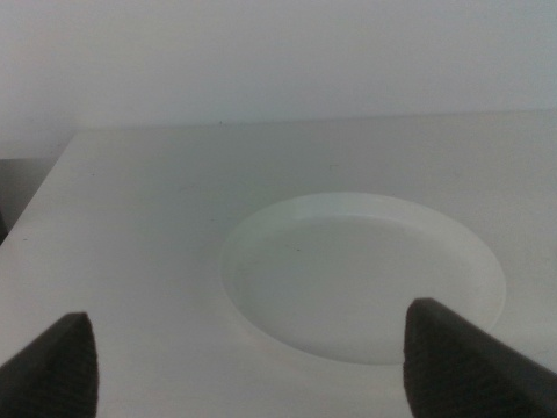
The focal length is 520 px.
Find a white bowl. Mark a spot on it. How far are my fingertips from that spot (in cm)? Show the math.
Where the fingertips would meet: at (253, 345), depth ≈ 11.9 cm
White bowl: at (364, 273), depth ≈ 38.0 cm
Ahead = object depth - fingertip depth = 38.0 - 11.9 = 26.1 cm
Right of the fingertips ≈ 8.9 cm
Down from the fingertips ≈ 1.6 cm
Straight-line distance = √(ahead² + right² + down²) = √(26.1² + 8.9² + 1.6²) = 27.6 cm
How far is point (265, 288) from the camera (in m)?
0.370
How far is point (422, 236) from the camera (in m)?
0.417
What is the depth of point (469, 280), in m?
0.365
